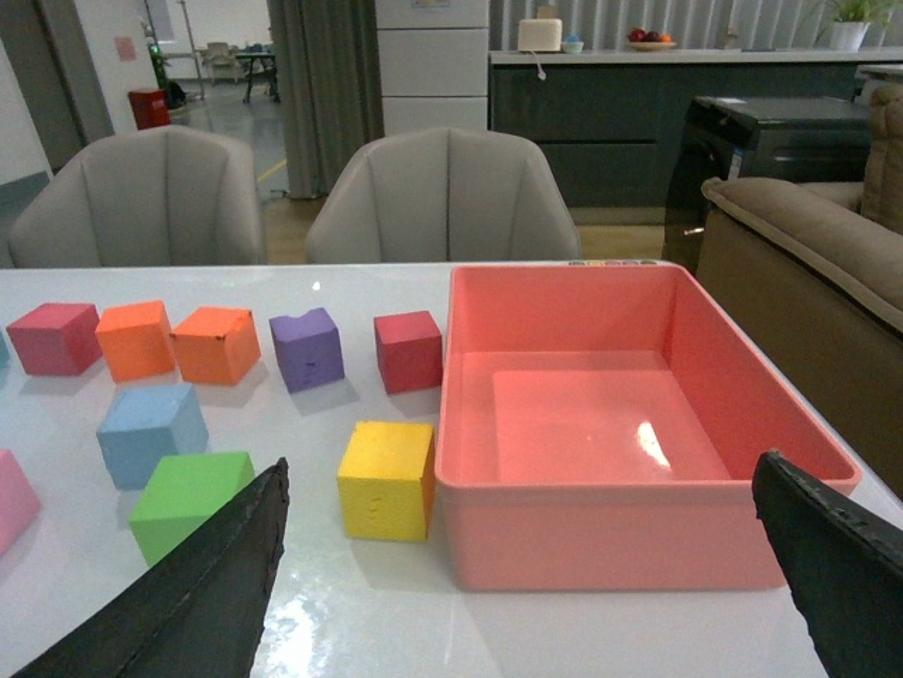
**Question:** How far do I shift left or right to line up with the blue block located at [151, 423]?
**Answer:** 9.6 inches left

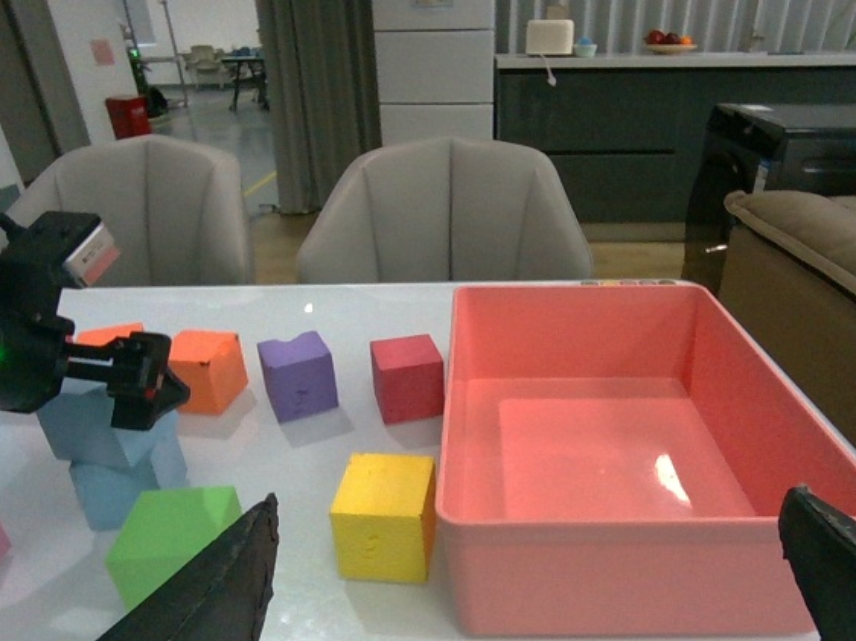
**Question:** How far do I shift left or right to line up with the blue block located at [107, 491]?
**Answer:** 10.4 inches left

